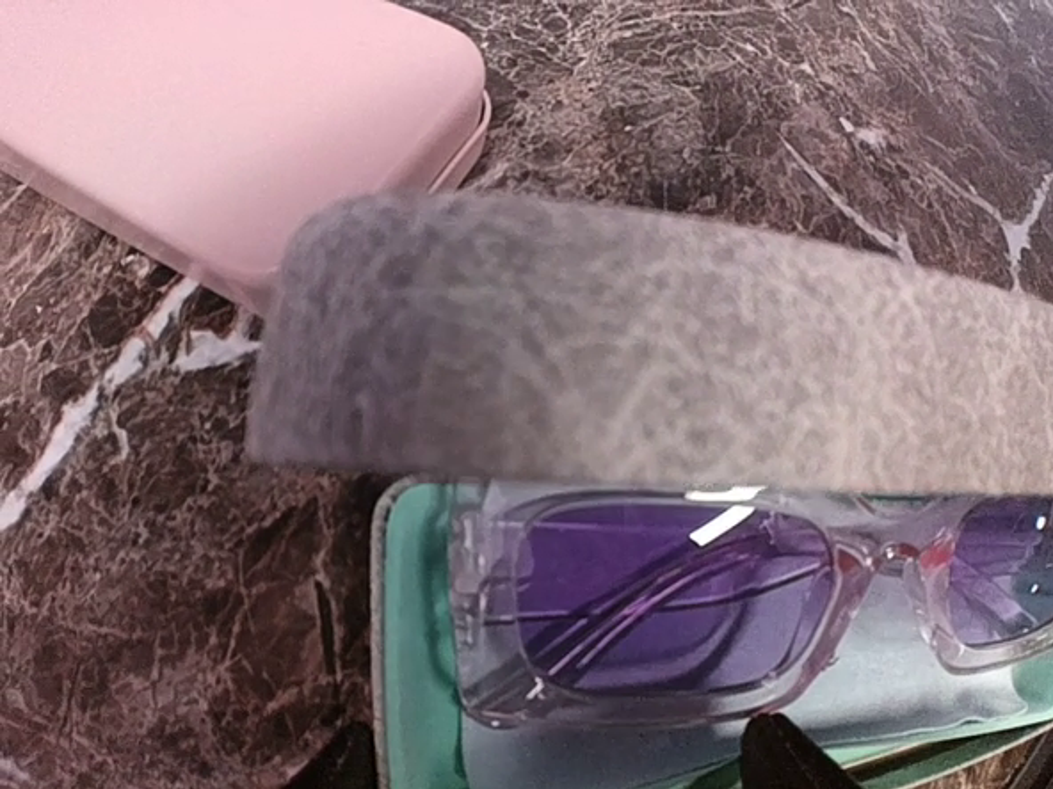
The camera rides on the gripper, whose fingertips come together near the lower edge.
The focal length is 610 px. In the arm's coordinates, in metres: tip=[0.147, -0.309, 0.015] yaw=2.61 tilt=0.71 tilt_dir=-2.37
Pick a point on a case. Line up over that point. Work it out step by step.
Case: pixel (200, 125)
Where the gripper would land: (568, 751)
Offset right in the image ≈ -0.070 m
Offset up in the image ≈ 0.106 m
Image right, in the arm's axes = (cos(yaw), sin(yaw)) = (cos(2.61), sin(2.61)) = (-0.862, 0.507)
Image up, in the arm's axes = (-sin(yaw), cos(yaw)) = (-0.507, -0.862)
Move = offset right * image right + offset up * image up = -0.070 * (-0.862, 0.507) + 0.106 * (-0.507, -0.862) = (0.007, -0.127) m
Target = tip + move = (0.147, -0.309) + (0.007, -0.127) = (0.154, -0.436) m
Length of the move = sqrt(0.007^2 + (-0.127)^2) = 0.127 m
Lined up before moving (within 0.02 m)? 0.127 >= 0.02, so no
